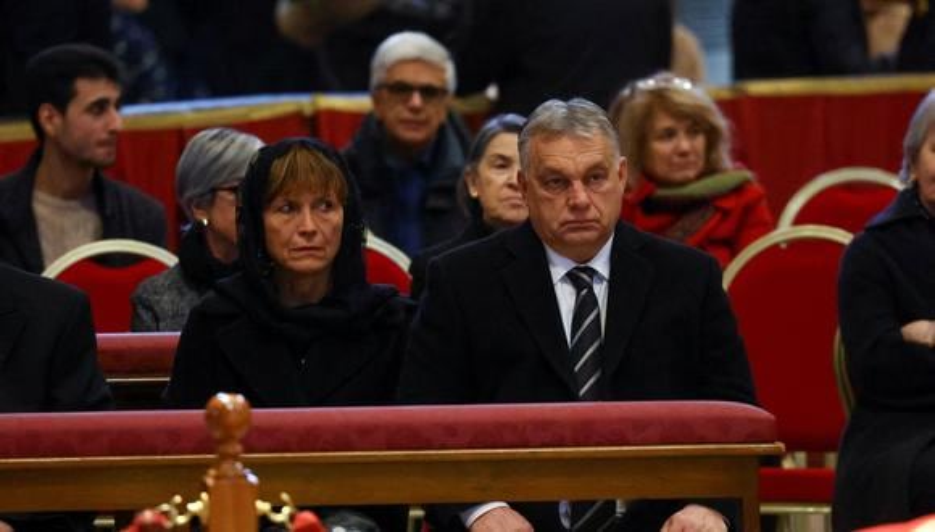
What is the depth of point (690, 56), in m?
21.266
